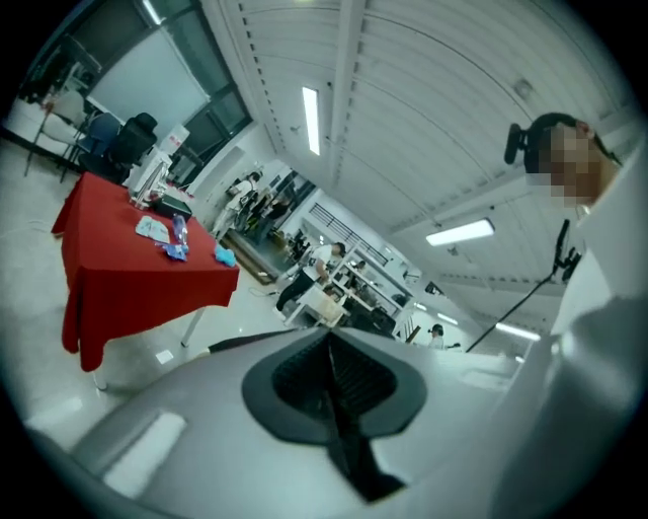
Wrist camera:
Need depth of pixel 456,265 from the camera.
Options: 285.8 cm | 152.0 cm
285.8 cm
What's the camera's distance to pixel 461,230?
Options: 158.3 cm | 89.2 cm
158.3 cm
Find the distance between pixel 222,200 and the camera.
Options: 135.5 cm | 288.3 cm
288.3 cm
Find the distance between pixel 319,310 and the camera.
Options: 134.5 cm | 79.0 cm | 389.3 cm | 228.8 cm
228.8 cm
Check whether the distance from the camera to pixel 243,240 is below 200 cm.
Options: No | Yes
No
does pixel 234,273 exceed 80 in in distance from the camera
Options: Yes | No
No
